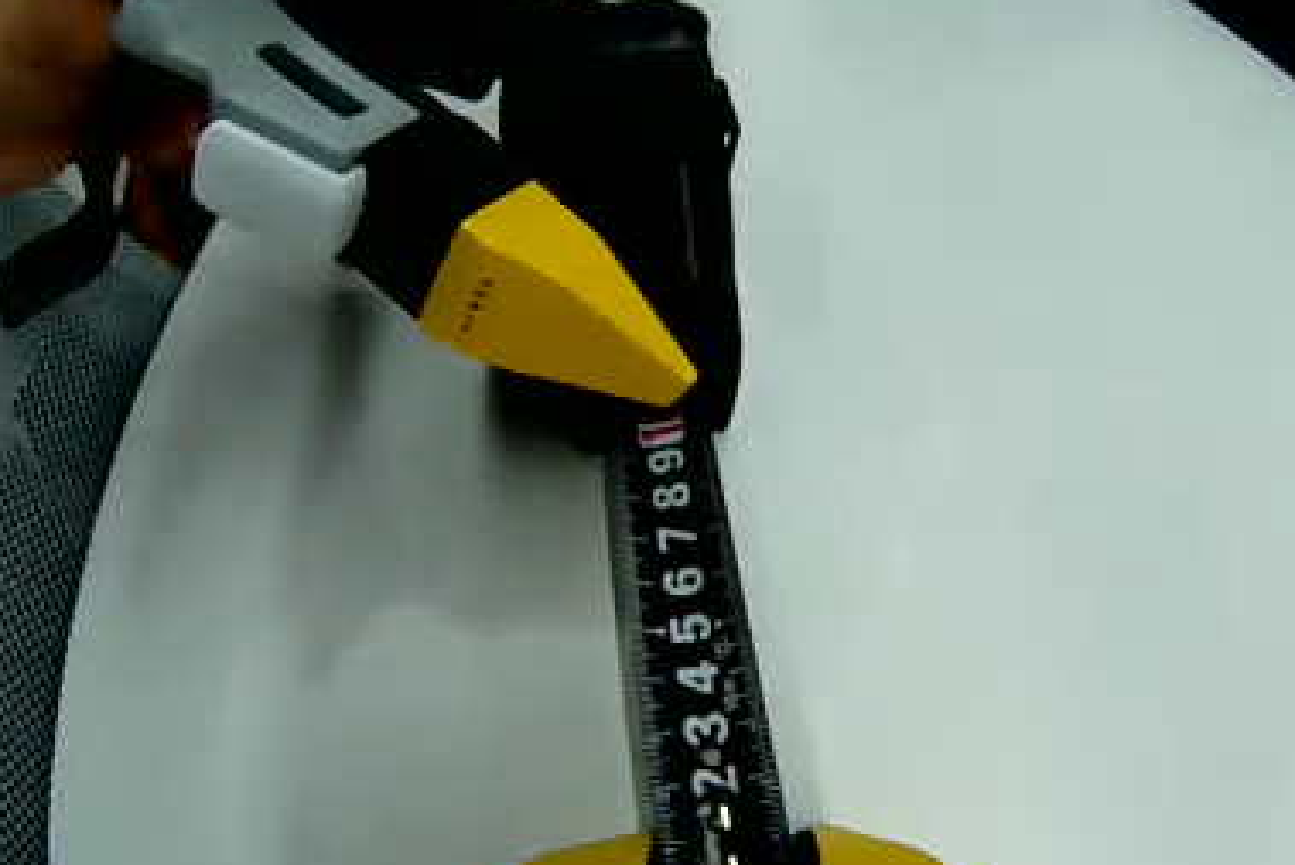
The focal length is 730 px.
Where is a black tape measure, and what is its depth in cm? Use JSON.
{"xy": [719, 825], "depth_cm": 10.7}
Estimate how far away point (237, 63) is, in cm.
9.9
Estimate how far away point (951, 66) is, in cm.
26.5
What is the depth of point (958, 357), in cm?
18.5
